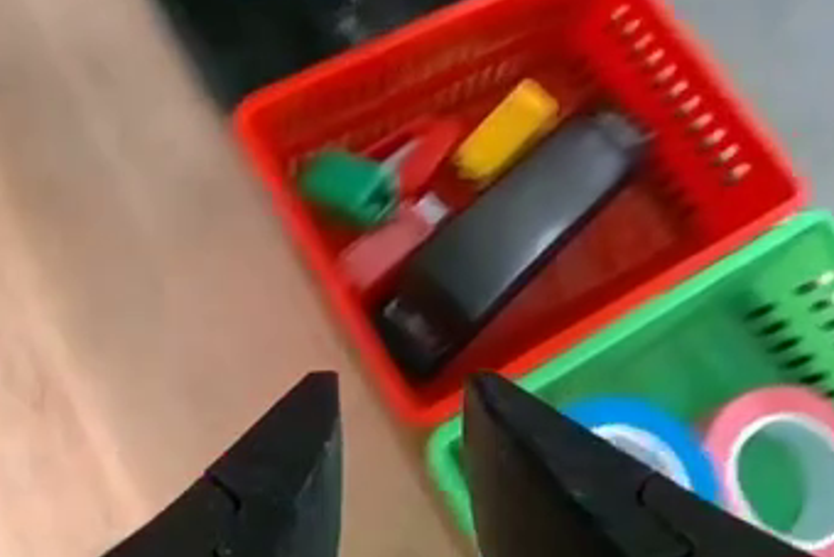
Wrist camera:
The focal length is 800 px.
Question: Which would survive longer if the image were gradually cropped from the left: the black stapler or the pink roll?
Answer: The pink roll.

Question: Which is nearer the left edge of the frame, the black stapler or the pink roll?
Answer: The black stapler.

Question: For a loop over y counting up from 0 in top-left-origin pixel coordinates, which is reached first, the black stapler or the pink roll?
Answer: The black stapler.

